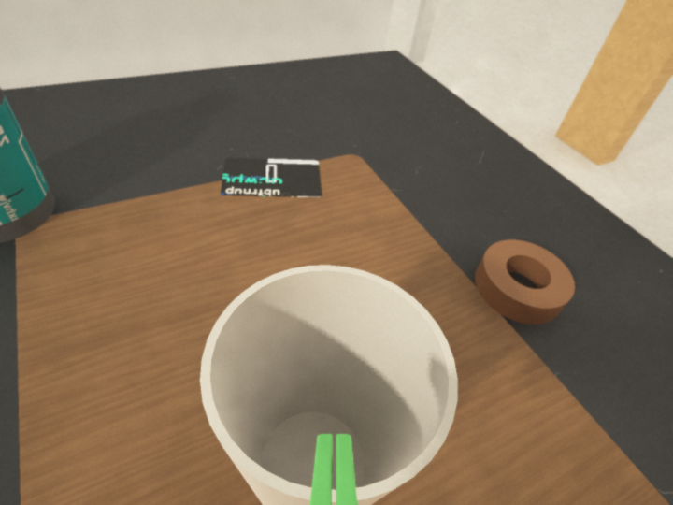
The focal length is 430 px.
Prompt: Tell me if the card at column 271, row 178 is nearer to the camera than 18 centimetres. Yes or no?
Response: no

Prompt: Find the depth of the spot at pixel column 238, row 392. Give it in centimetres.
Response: about 17.0 centimetres

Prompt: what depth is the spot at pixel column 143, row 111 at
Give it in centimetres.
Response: about 43.5 centimetres

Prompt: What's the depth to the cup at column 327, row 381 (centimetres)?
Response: about 21.5 centimetres

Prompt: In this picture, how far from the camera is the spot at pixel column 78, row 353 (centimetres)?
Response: about 24.8 centimetres

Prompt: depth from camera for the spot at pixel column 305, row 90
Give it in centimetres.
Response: about 50.4 centimetres

